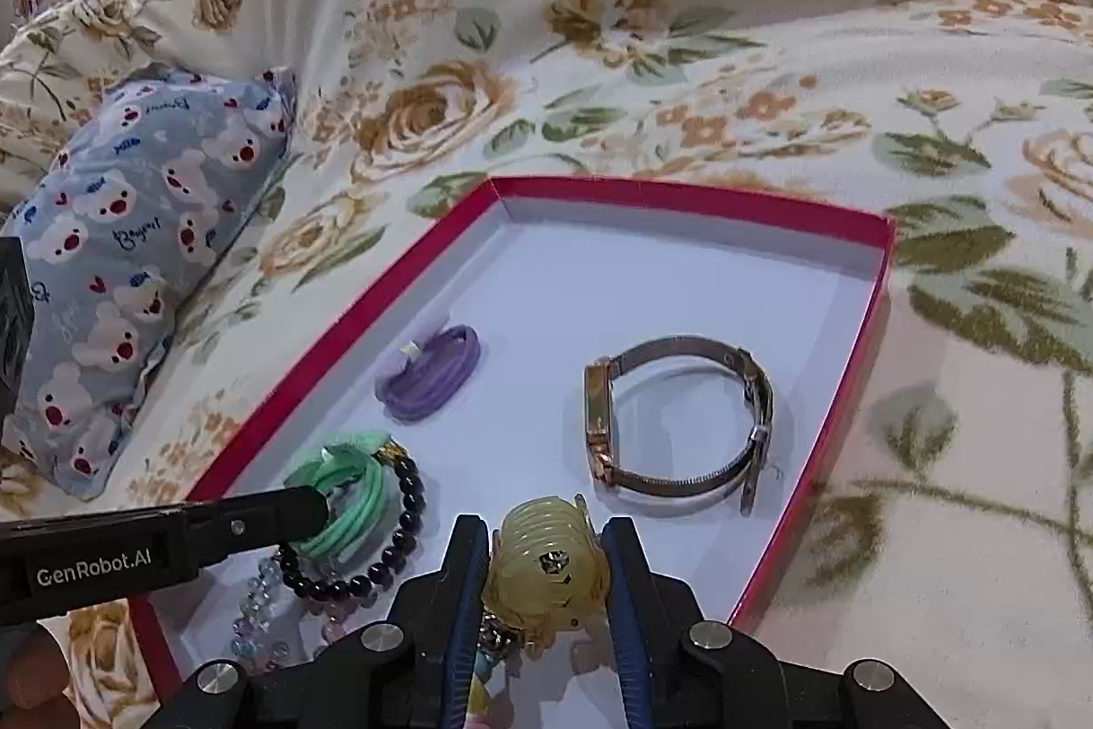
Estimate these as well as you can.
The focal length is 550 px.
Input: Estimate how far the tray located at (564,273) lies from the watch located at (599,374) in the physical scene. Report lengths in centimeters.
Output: 9.6cm
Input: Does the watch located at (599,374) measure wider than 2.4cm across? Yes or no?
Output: Yes
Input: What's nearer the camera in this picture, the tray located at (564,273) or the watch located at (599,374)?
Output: The watch
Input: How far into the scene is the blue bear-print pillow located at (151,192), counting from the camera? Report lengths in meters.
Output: 0.468m
